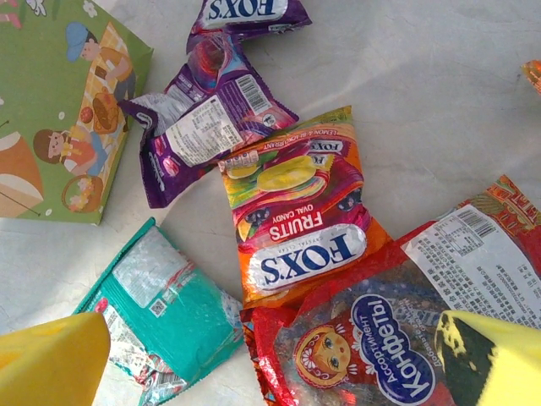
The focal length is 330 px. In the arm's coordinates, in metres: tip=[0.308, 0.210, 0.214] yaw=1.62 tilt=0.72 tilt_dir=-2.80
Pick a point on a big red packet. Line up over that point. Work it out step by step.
Big red packet: pixel (380, 338)
Spot straight below the gripper: (325, 299)
Offset right in the picture ≈ 0.036 m
Offset up in the picture ≈ -0.024 m
Picture right, in the arm's axes = (cos(yaw), sin(yaw)) = (cos(1.62), sin(1.62)) = (-0.049, 0.999)
Picture up, in the arm's axes = (-sin(yaw), cos(yaw)) = (-0.999, -0.049)
Move = offset right * picture right + offset up * picture up = 0.036 * (-0.049, 0.999) + (-0.024) * (-0.999, -0.049) = (0.022, 0.037) m
Goal = tip + move = (0.308, 0.210) + (0.022, 0.037) = (0.330, 0.247) m
Length of the move = sqrt(0.022^2 + 0.037^2) = 0.043 m
Already lined up (within 0.02 m)? 0.043 >= 0.02, so no
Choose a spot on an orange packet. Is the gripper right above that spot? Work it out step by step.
Orange packet: pixel (296, 228)
Spot straight below the gripper: (325, 299)
Offset right in the picture ≈ -0.020 m
Offset up in the picture ≈ 0.053 m
Picture right, in the arm's axes = (cos(yaw), sin(yaw)) = (cos(1.62), sin(1.62)) = (-0.049, 0.999)
Picture up, in the arm's axes = (-sin(yaw), cos(yaw)) = (-0.999, -0.049)
Move = offset right * picture right + offset up * picture up = -0.020 * (-0.049, 0.999) + 0.053 * (-0.999, -0.049) = (-0.052, -0.023) m
Goal = tip + move = (0.308, 0.210) + (-0.052, -0.023) = (0.256, 0.187) m
Length of the move = sqrt((-0.052)^2 + (-0.023)^2) = 0.057 m
Lined up (within 0.02 m)? 0.057 >= 0.02, so no
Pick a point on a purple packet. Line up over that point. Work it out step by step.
Purple packet: pixel (203, 127)
Spot straight below the gripper: (325, 299)
Offset right in the picture ≈ -0.100 m
Offset up in the picture ≈ 0.146 m
Picture right, in the arm's axes = (cos(yaw), sin(yaw)) = (cos(1.62), sin(1.62)) = (-0.049, 0.999)
Picture up, in the arm's axes = (-sin(yaw), cos(yaw)) = (-0.999, -0.049)
Move = offset right * picture right + offset up * picture up = -0.100 * (-0.049, 0.999) + 0.146 * (-0.999, -0.049) = (-0.141, -0.107) m
Goal = tip + move = (0.308, 0.210) + (-0.141, -0.107) = (0.167, 0.103) m
Length of the move = sqrt((-0.141)^2 + (-0.107)^2) = 0.177 m
Already lined up (within 0.02 m)? 0.177 >= 0.02, so no
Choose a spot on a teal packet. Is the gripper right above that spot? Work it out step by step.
Teal packet: pixel (161, 314)
Spot straight below the gripper: (325, 299)
Offset right in the picture ≈ -0.141 m
Offset up in the picture ≈ -0.014 m
Picture right, in the arm's axes = (cos(yaw), sin(yaw)) = (cos(1.62), sin(1.62)) = (-0.049, 0.999)
Picture up, in the arm's axes = (-sin(yaw), cos(yaw)) = (-0.999, -0.049)
Move = offset right * picture right + offset up * picture up = -0.141 * (-0.049, 0.999) + (-0.014) * (-0.999, -0.049) = (0.021, -0.140) m
Goal = tip + move = (0.308, 0.210) + (0.021, -0.140) = (0.329, 0.070) m
Length of the move = sqrt(0.021^2 + (-0.140)^2) = 0.142 m
Lined up (within 0.02 m)? 0.142 >= 0.02, so no
